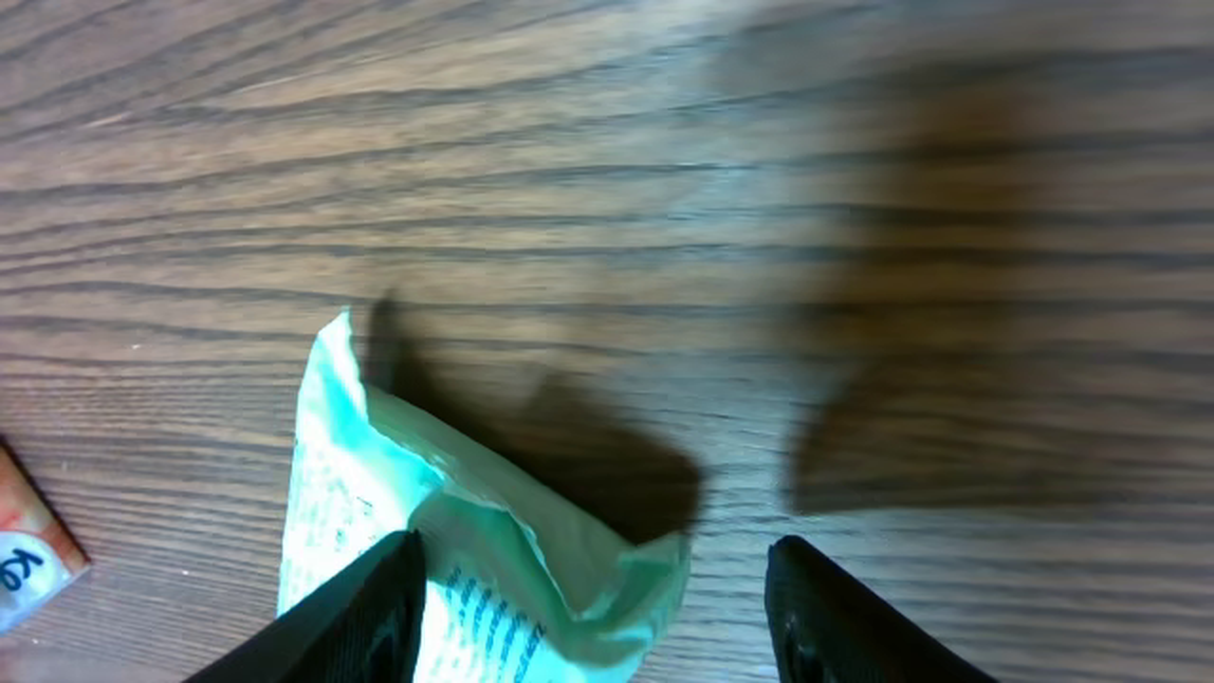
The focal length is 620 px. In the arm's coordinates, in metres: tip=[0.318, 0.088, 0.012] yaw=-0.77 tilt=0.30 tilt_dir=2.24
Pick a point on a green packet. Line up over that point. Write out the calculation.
Green packet: at (554, 598)
Spot straight below the gripper: (634, 488)
Gap right in the picture ~ -0.008 m
Gap up in the picture ~ -0.009 m
Picture right, in the arm's axes = (cos(yaw), sin(yaw)) = (cos(-0.77), sin(-0.77)) = (0.718, -0.696)
Picture up, in the arm's axes = (-sin(yaw), cos(yaw)) = (0.696, 0.718)
Move = gap right * picture right + gap up * picture up = -0.008 * (0.718, -0.696) + (-0.009) * (0.696, 0.718) = (-0.012, -0.001) m
Target = tip + move = (0.318, 0.088) + (-0.012, -0.001) = (0.306, 0.087) m
Length of the move = sqrt((-0.012)**2 + (-0.001)**2) = 0.012 m
Already lined up (within 0.02 m)? 0.012 < 0.02, so yes
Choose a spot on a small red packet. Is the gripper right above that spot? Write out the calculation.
Small red packet: at (44, 562)
Spot straight below the gripper: (634, 488)
Gap right in the picture ~ -0.175 m
Gap up in the picture ~ -0.061 m
Picture right, in the arm's axes = (cos(yaw), sin(yaw)) = (cos(-0.77), sin(-0.77)) = (0.718, -0.696)
Picture up, in the arm's axes = (-sin(yaw), cos(yaw)) = (0.696, 0.718)
Move = gap right * picture right + gap up * picture up = -0.175 * (0.718, -0.696) + (-0.061) * (0.696, 0.718) = (-0.168, 0.078) m
Target = tip + move = (0.318, 0.088) + (-0.168, 0.078) = (0.150, 0.166) m
Length of the move = sqrt((-0.168)**2 + 0.078**2) = 0.185 m
Lined up (within 0.02 m)? 0.185 >= 0.02, so no
